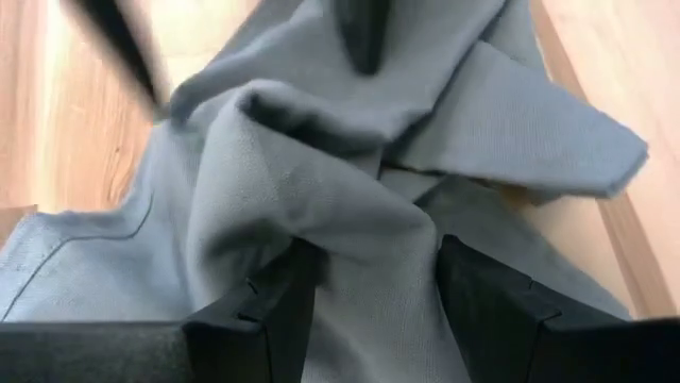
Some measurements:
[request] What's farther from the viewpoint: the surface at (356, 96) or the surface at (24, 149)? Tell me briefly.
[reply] The surface at (24, 149) is more distant.
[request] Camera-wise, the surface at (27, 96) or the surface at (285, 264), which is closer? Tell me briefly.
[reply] The surface at (285, 264).
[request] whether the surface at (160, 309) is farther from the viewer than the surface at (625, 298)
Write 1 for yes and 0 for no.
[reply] 0
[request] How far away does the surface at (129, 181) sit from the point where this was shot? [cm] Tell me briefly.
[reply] Estimated at 14.1 centimeters.
